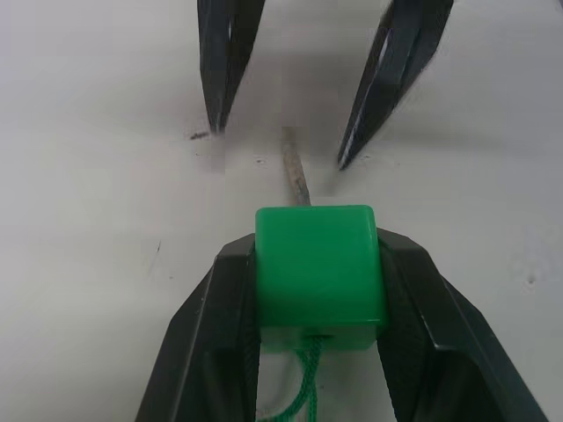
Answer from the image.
closest to cam between point (219, 268) and point (229, 145)? Answer in a sentence.
=> Point (219, 268) is the nearer one.
Which object, point (262, 158) or point (329, 214), has more distance to the camera? Answer in a sentence.
=> Point (262, 158) lies farther out.
Find the depth of the dark green block located at (321, 275). Tell me briefly.
=> 7.6 centimetres.
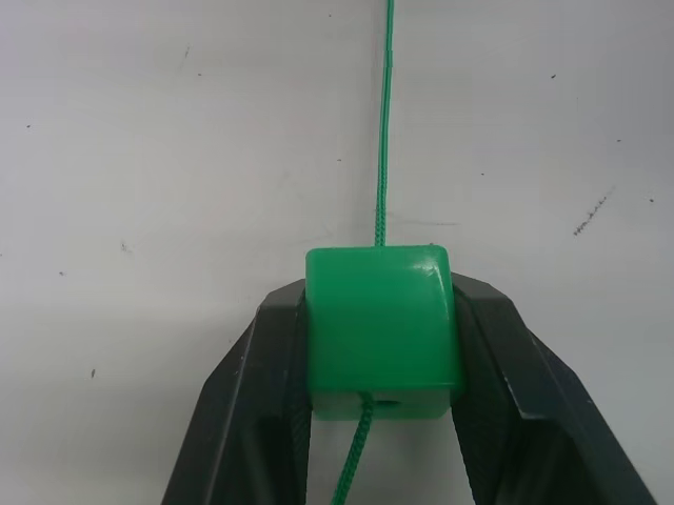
closest to cam between point (315, 79) and the dark green block located at (381, 327)? Answer in a sentence.
=> The dark green block located at (381, 327) is the nearer one.
Which object, point (365, 41) or point (452, 364), has more distance to the camera? Answer in a sentence.
=> Point (365, 41) lies farther out.
Find the depth of point (352, 102). Tell me briefly.
=> 12.1 centimetres.
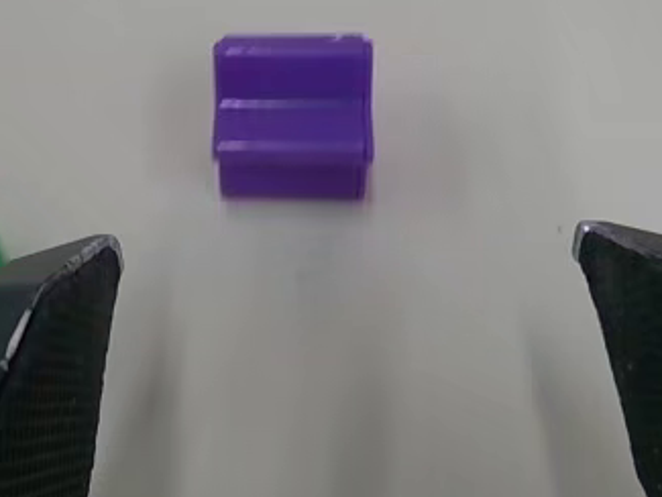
closest to cam between the purple block located at (294, 115) and point (622, 298)? Answer in a sentence.
=> Point (622, 298) is the nearer one.
Which object, point (221, 121) or point (31, 355), has more distance to the camera? Answer in a sentence.
=> Point (221, 121) lies farther out.
Find the depth of point (367, 231). Tell me briefly.
=> 15.0 centimetres.
